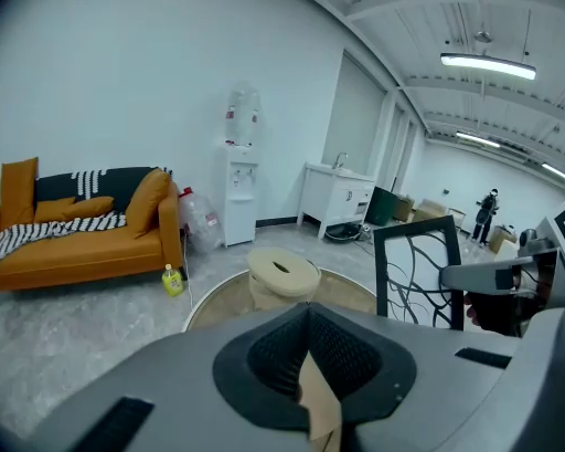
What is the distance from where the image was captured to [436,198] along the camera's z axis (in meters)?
4.08

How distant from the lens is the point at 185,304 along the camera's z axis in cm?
89.4

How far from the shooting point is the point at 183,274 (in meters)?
1.05

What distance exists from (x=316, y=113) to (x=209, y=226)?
1.71m

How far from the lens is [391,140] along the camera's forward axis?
314.7 cm

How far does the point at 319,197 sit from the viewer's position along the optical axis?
1.90 metres

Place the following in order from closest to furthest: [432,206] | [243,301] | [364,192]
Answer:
[243,301] < [364,192] < [432,206]

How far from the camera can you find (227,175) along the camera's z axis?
1259mm

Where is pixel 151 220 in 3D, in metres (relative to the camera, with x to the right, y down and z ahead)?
(-0.734, -0.028, 0.832)

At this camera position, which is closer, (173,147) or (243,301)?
(243,301)

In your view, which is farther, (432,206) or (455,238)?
(432,206)

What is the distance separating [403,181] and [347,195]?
3.41m

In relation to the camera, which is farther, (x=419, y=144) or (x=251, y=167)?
(x=419, y=144)

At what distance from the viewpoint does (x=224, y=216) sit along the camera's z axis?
137.9cm

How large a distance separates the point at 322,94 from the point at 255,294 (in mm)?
2213

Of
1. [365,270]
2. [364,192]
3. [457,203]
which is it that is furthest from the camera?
[457,203]

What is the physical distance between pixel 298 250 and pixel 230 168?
98.0 cm

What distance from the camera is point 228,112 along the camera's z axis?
1151 millimetres

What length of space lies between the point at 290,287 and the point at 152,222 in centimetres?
90.8

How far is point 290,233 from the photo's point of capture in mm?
1957

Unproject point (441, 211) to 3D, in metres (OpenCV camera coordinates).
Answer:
(3.305, -0.298, 2.551)

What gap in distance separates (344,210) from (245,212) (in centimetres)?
124.1

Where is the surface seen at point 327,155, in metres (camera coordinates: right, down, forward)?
(0.625, -1.023, 2.223)
